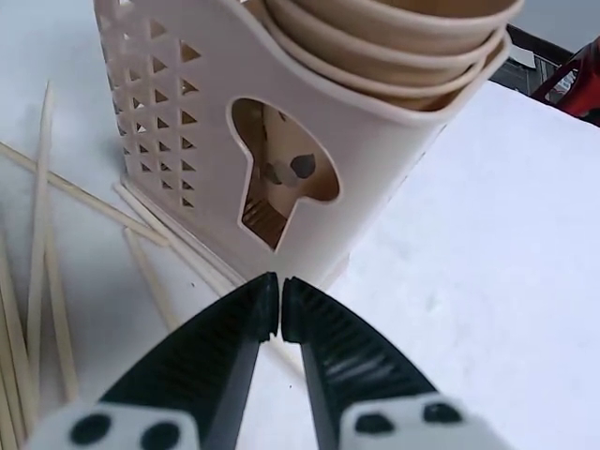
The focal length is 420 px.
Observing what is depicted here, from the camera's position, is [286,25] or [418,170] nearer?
[286,25]

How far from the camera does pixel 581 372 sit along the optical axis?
0.27m

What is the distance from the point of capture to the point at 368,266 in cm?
27.4

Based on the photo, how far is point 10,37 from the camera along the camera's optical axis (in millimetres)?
299

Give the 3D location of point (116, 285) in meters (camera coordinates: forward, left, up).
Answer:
(0.224, 0.101, -0.032)

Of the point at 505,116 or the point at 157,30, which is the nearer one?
the point at 157,30

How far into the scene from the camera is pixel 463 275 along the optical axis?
28.9cm

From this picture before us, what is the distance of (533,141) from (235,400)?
38.7cm

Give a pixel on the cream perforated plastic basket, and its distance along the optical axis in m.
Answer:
[178, 112], 0.173 m

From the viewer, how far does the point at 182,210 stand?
0.776 ft

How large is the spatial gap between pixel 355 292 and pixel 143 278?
123 mm

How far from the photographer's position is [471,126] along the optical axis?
380 mm

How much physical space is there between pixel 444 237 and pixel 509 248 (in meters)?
0.05

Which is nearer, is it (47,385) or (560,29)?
(47,385)

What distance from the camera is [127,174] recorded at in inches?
10.06

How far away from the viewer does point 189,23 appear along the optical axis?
0.13 metres

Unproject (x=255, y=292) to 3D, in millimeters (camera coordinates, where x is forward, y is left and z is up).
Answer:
(128, 16, -20)

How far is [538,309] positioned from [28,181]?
33.1cm
